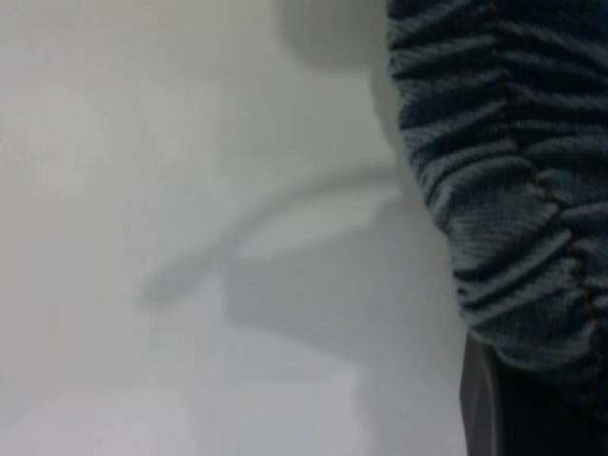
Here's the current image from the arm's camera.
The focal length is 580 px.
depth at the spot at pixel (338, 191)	14.2 cm
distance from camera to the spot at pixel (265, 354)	15.1 cm
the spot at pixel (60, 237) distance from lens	14.8 cm
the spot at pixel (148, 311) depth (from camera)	15.0 cm
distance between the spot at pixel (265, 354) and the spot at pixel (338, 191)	4.6 cm
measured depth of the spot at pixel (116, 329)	15.2 cm
